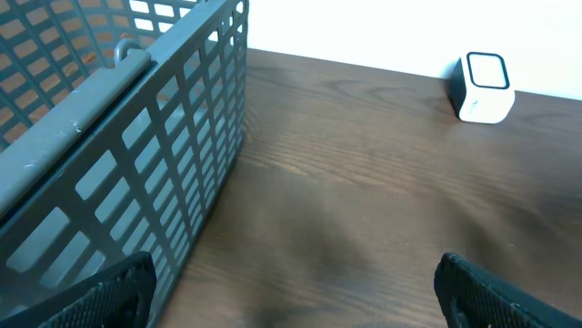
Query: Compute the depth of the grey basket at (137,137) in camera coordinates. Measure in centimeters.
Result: 17.2 centimeters.
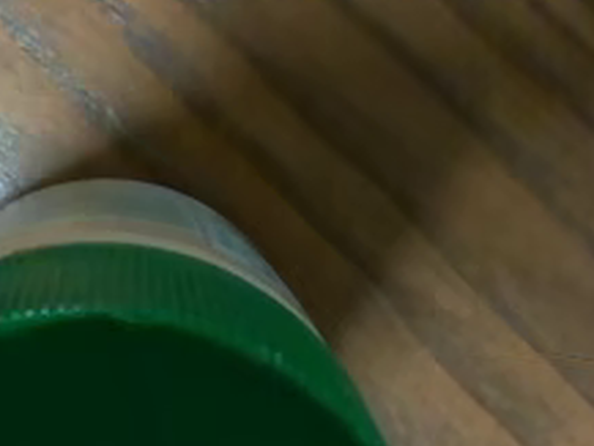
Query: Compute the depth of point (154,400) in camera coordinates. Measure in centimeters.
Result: 7.7 centimeters.
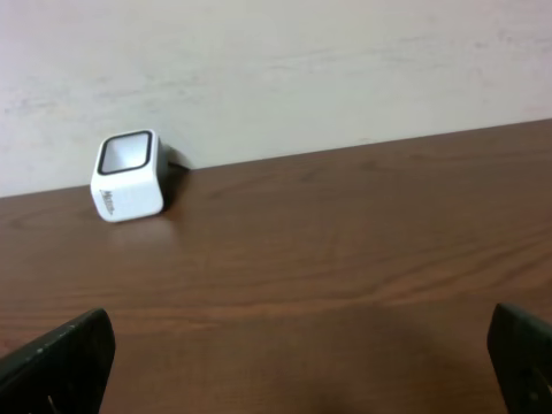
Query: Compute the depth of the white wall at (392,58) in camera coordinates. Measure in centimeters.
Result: 51.8 centimeters.
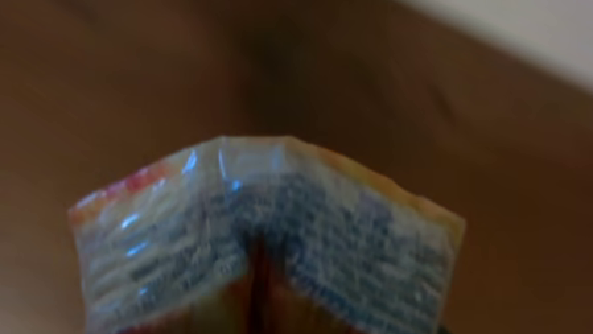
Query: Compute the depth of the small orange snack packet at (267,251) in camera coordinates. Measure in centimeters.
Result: 6.4 centimeters.
